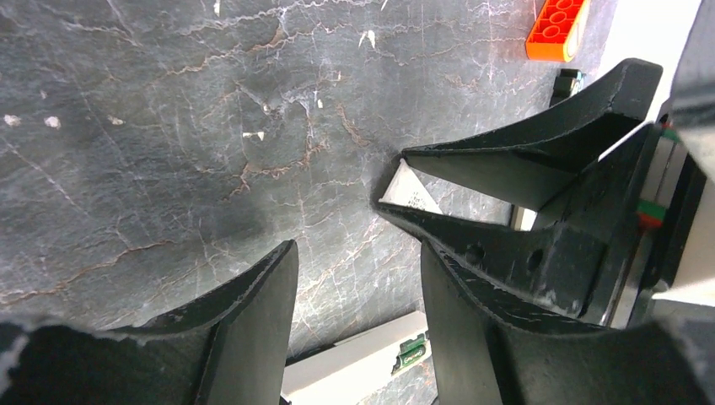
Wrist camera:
> Where along the depth axis is the surface at [421, 108], counting from the camera? Give it in centimeters. A rough figure will do.
21 centimeters.
> How far from the camera would you say the surface at [509, 281] is? Give it in centimeters. A rough figure will do.
11 centimeters.
> What's the depth of the surface at [174, 20] in this frame? Give it in centimeters. A rough figure will do.
10 centimeters.
